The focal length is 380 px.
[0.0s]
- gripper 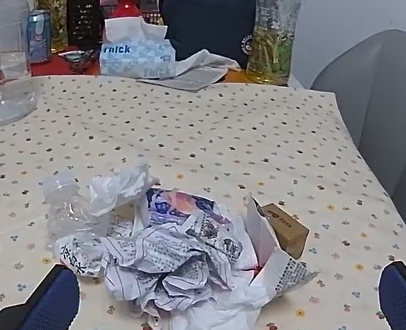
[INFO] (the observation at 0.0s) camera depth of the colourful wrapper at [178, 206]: 30.2 cm.
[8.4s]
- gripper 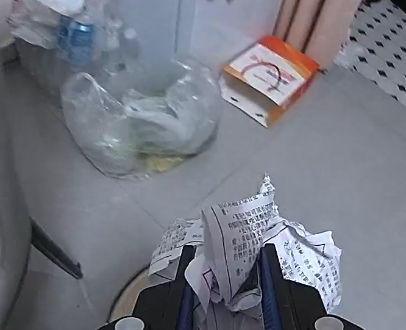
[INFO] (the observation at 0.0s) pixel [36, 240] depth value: 30.1 cm.
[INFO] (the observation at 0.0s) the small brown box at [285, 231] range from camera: 29.1 cm.
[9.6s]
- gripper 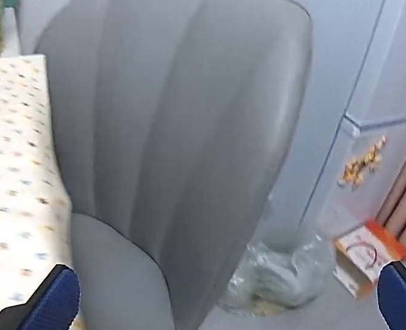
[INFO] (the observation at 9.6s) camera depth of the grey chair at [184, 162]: 53.7 cm.
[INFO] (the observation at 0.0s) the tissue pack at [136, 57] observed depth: 63.8 cm.
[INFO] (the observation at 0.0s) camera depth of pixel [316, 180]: 41.7 cm.
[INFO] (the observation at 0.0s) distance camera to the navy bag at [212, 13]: 71.2 cm.
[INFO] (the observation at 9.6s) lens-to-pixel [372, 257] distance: 117.1 cm.
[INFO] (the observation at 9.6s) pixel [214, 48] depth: 49.9 cm.
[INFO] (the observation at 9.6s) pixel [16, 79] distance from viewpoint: 46.2 cm.
